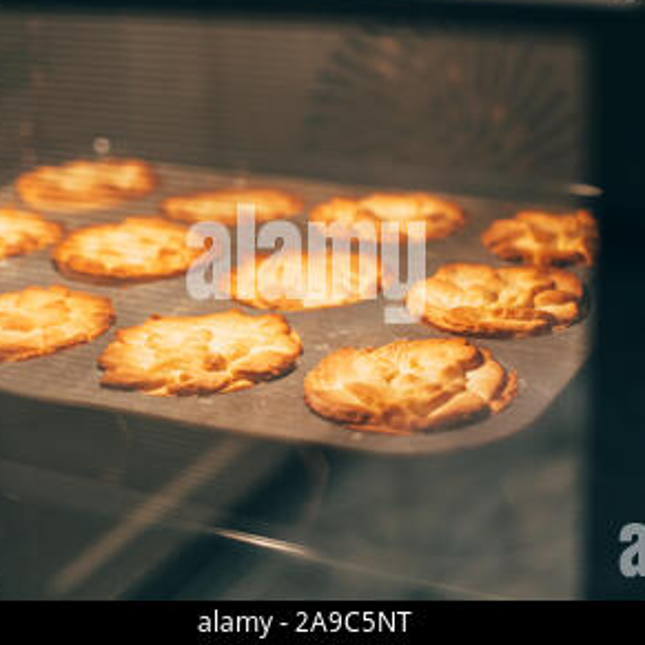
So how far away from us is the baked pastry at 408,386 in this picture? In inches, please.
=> 23.7 inches
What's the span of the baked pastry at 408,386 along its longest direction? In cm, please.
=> 7.4 centimetres
